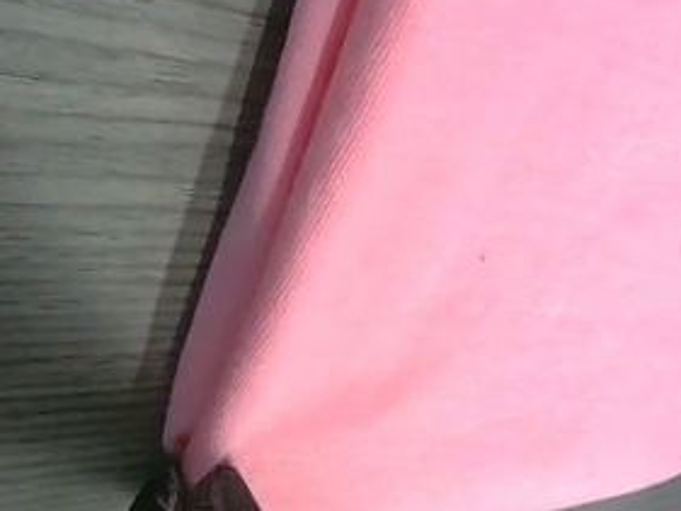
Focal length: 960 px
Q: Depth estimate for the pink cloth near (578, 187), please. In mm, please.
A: 158 mm
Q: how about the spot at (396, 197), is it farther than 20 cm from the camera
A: No
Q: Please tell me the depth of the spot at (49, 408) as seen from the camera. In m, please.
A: 0.123 m
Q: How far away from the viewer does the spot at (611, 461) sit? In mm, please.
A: 230 mm
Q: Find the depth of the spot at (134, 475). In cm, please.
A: 14.0 cm
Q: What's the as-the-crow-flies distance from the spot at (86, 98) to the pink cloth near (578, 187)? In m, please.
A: 0.085 m
